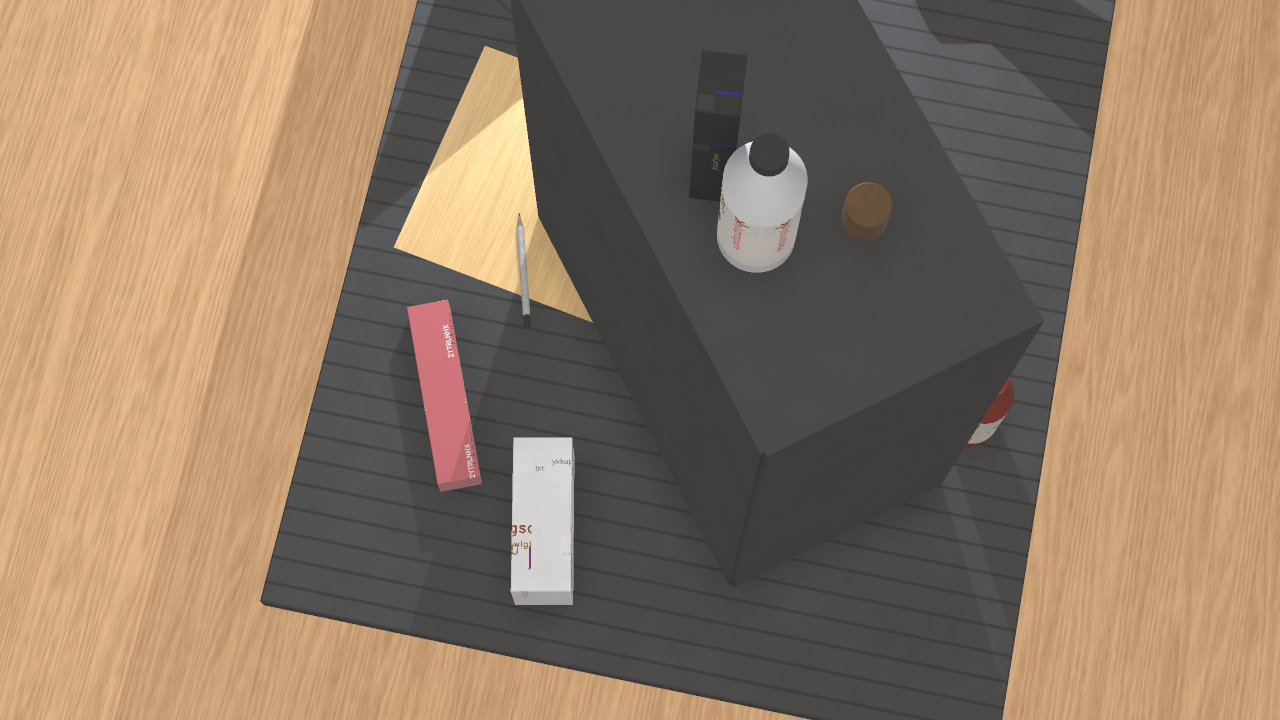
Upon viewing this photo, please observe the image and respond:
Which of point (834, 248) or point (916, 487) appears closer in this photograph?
point (834, 248)

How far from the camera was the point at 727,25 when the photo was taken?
5.886ft

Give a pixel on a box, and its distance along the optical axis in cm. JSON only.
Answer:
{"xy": [716, 121], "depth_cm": 158.5}

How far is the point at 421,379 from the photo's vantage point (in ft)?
7.518

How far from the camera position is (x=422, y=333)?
2.306 meters

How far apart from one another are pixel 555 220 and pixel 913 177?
59.3cm

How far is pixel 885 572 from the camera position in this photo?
7.446ft

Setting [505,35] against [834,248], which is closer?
[834,248]

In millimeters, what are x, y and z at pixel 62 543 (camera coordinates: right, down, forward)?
(-849, 270, 3057)

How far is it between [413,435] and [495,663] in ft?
2.571

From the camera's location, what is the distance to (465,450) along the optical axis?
2.269 metres

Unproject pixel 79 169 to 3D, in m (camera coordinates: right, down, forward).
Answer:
(-0.869, -0.295, 3.223)

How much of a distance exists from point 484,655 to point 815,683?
88.4cm

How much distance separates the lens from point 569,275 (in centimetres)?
235.7

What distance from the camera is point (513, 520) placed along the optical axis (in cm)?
219.6

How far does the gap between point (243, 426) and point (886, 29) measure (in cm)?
120.4

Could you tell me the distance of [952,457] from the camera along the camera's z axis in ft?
7.079
